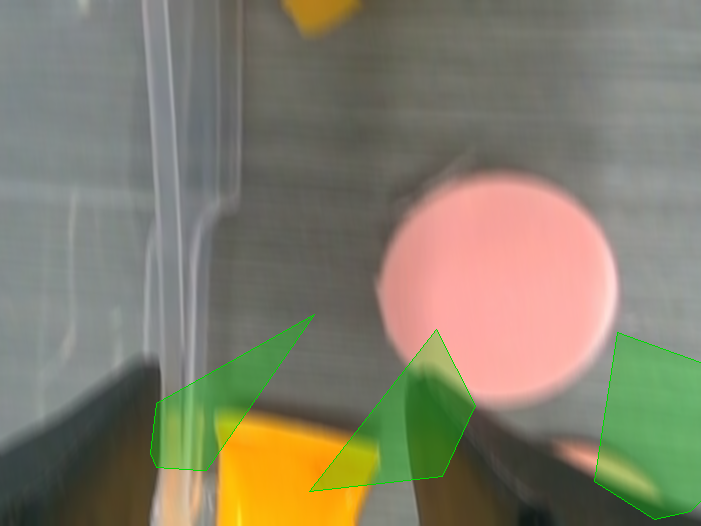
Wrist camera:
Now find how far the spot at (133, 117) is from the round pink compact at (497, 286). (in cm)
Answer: Approx. 10.6 cm.
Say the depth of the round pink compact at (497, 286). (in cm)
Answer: Approx. 16.9 cm.
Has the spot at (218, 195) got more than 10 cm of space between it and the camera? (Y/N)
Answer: Y.
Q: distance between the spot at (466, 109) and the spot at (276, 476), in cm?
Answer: Approx. 10.7 cm.
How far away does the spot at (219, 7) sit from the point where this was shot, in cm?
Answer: Approx. 18.2 cm.
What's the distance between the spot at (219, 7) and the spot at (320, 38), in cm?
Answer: Approx. 2.8 cm.
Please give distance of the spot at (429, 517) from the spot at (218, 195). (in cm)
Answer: Approx. 10.5 cm.
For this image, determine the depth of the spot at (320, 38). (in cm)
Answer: Approx. 18.1 cm.
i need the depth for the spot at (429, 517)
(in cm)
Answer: Approx. 12.4 cm.
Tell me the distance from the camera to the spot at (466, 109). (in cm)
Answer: Approx. 17.9 cm.
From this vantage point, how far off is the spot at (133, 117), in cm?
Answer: Approx. 19.0 cm.
